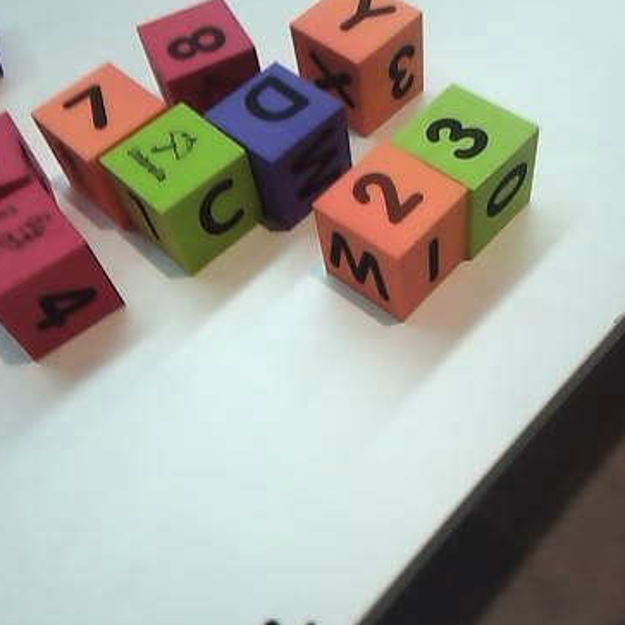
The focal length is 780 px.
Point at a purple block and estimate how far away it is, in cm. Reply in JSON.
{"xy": [286, 123], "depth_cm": 37.7}
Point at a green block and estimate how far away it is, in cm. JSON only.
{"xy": [465, 136], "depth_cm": 36.3}
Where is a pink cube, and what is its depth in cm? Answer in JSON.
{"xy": [30, 266], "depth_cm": 34.5}
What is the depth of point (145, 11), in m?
0.512
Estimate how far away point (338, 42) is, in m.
0.403
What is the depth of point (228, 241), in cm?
40.2
